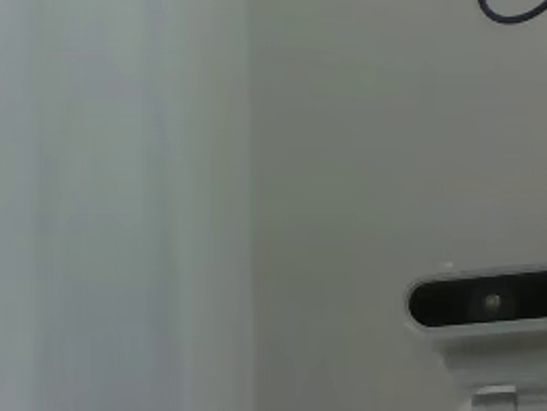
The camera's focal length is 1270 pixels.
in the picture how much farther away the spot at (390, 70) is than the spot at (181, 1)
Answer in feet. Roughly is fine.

1 ft

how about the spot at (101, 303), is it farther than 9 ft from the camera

no

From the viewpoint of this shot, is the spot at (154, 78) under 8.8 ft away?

yes

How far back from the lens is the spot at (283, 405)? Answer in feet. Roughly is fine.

6 ft

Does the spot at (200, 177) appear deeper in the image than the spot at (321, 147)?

no

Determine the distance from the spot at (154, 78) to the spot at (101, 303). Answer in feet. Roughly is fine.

1 ft

